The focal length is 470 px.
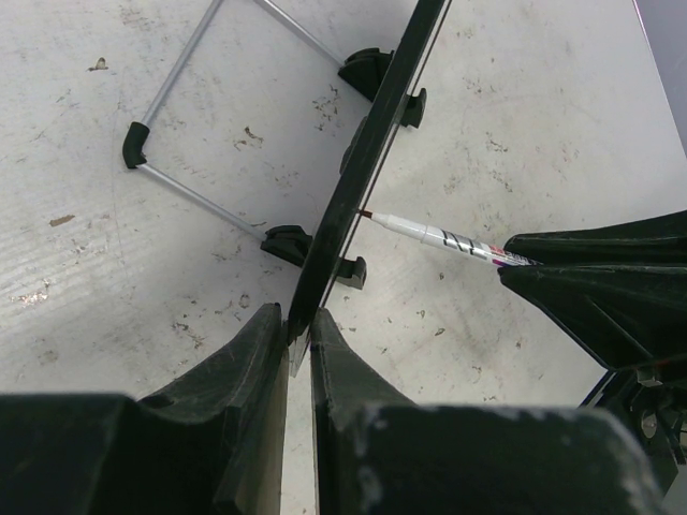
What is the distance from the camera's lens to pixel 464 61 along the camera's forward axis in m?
0.42

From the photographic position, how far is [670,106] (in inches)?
27.38

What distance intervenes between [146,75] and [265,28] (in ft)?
0.30

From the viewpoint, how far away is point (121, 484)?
0.122 ft

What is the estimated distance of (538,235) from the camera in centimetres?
24.8

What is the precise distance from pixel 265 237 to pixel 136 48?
13.4cm

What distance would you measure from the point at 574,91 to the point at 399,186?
28.3 cm

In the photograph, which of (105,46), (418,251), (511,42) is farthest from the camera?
(511,42)

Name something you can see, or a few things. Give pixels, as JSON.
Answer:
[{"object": "wire stand", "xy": [202, 202]}]

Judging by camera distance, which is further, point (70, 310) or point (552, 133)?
point (552, 133)

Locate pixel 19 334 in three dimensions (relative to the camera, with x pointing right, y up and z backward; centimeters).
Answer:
(-16.0, -3.8, -21.8)

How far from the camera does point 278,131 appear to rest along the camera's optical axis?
311mm

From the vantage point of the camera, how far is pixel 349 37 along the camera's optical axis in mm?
351

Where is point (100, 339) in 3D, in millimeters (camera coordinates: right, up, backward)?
(-130, -44, -238)

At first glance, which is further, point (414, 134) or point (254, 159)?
point (414, 134)

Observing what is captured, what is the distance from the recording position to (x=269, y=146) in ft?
1.00

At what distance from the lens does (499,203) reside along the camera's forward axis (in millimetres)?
431

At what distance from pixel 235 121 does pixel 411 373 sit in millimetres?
221
